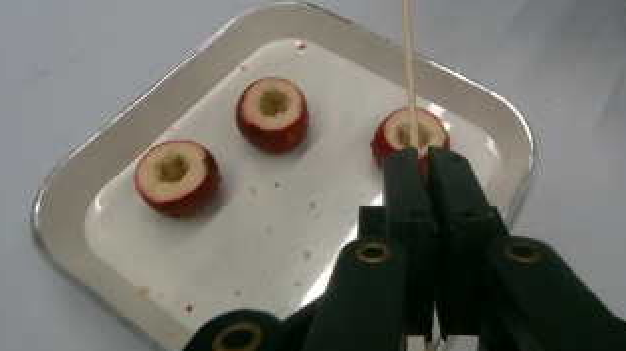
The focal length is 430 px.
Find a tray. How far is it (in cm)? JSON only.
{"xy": [169, 272], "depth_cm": 15.7}
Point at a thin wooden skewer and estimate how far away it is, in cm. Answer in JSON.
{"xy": [415, 129], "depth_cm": 16.0}
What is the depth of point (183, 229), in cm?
16.6
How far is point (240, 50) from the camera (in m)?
0.21
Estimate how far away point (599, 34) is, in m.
0.23
